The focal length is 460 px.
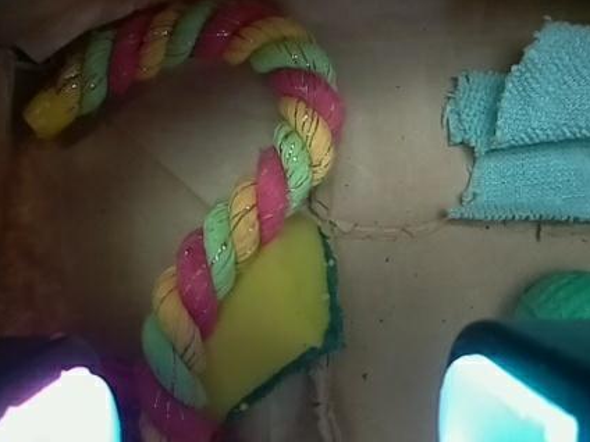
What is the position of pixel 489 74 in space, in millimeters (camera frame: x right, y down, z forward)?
(63, -47, 149)

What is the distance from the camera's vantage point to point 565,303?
141 millimetres

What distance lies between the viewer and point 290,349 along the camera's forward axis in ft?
0.389

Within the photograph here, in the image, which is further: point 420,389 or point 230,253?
point 420,389

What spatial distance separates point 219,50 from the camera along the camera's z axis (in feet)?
0.441

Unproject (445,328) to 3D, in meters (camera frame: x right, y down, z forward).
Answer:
(0.050, 0.036, 0.157)

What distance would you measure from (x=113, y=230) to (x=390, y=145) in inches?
3.85

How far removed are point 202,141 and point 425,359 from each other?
0.105 metres

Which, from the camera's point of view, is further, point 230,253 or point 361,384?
point 361,384

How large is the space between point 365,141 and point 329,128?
3.2 centimetres

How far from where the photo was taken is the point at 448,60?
0.155 meters

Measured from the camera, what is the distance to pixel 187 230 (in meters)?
0.153

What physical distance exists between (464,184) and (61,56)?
5.37 inches

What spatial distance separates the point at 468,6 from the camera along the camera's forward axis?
0.152m

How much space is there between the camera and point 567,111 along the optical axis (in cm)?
13.1

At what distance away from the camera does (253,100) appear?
0.495 ft

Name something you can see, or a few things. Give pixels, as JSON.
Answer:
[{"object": "multicolored rope", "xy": [255, 198]}]
